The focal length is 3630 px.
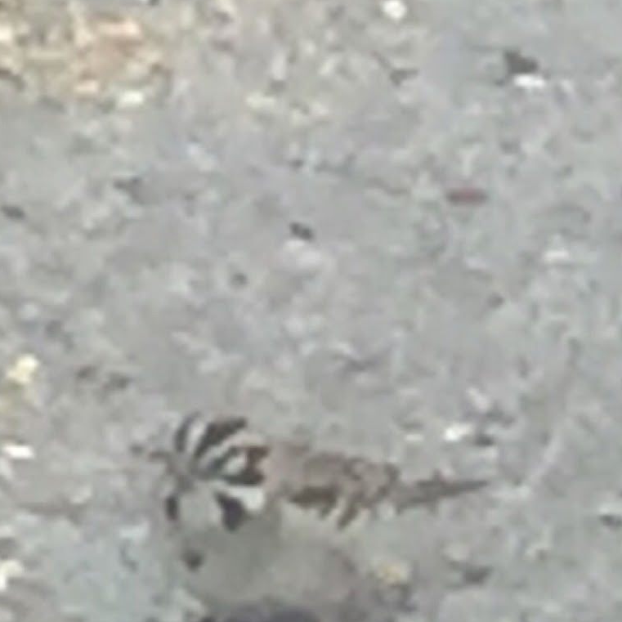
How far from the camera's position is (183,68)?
4878mm

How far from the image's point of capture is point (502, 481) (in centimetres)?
400

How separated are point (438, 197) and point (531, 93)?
30cm

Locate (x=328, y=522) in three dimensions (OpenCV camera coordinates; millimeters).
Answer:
(18, 209, 3592)

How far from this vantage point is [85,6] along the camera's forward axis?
16.5ft

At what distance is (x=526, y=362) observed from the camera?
13.9ft

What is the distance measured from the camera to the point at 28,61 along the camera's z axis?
4889 millimetres

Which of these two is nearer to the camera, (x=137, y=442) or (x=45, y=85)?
(x=137, y=442)

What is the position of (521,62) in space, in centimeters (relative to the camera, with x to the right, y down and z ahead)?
(28, -34, 491)

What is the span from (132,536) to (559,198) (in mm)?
932

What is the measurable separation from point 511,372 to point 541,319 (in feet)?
0.44

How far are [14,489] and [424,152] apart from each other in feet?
3.10

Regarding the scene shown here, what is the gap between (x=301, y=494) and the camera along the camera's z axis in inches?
141

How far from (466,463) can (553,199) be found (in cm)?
65

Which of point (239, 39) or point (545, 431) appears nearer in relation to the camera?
point (545, 431)

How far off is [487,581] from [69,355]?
676mm

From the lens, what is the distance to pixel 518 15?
502cm

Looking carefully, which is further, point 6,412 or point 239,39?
point 239,39

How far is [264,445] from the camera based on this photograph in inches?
144

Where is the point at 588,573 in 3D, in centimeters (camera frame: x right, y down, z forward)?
(29, 28, 383)

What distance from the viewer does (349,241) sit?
4504 millimetres
